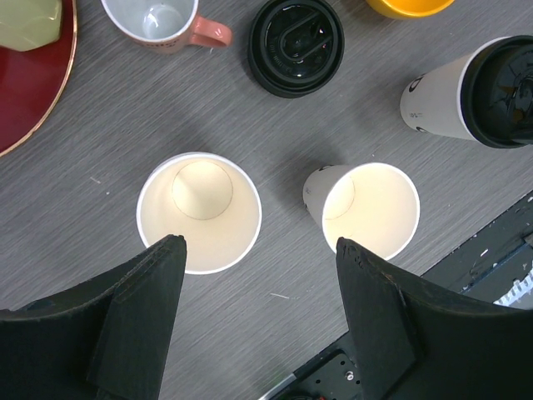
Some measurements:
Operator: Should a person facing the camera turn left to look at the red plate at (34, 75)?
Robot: no
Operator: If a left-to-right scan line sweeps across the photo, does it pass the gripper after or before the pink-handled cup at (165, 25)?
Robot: after
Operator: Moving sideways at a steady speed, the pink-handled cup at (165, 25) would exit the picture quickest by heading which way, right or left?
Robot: left
